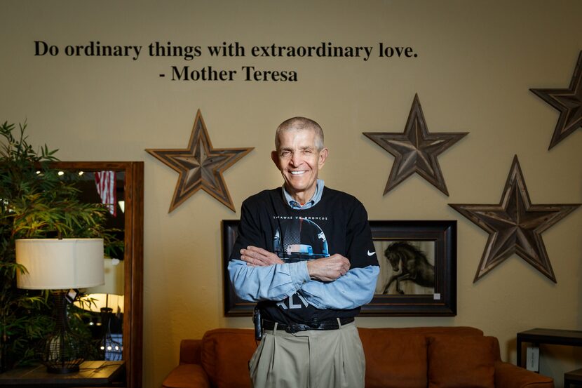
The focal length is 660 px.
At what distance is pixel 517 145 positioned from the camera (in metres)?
4.67

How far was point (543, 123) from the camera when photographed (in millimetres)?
4680

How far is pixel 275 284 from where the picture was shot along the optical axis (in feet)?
7.18

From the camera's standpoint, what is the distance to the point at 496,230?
464 centimetres

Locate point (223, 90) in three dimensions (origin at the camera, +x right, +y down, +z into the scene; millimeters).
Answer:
(-479, -735, 4641)

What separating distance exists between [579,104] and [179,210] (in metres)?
2.93

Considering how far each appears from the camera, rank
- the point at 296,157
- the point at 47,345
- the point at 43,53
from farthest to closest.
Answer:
the point at 43,53
the point at 47,345
the point at 296,157

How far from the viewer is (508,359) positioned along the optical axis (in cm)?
464

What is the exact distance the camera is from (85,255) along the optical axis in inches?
151

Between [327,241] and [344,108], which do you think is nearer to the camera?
[327,241]

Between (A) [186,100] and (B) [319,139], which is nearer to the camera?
(B) [319,139]

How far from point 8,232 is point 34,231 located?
30 cm

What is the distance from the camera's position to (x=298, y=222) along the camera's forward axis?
7.63ft

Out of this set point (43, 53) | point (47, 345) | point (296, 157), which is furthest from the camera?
point (43, 53)

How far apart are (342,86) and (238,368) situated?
6.75 ft

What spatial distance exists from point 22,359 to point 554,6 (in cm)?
439

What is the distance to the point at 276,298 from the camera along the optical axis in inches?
86.8

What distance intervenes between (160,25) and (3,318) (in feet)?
7.31

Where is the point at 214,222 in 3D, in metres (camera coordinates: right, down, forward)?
(-0.53, 0.20, 4.60)

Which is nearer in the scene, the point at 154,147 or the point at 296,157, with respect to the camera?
the point at 296,157

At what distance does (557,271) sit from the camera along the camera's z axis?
15.2 ft

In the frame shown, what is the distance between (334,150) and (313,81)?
51 centimetres

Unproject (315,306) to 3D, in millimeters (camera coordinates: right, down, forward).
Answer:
(86, 388, 2270)
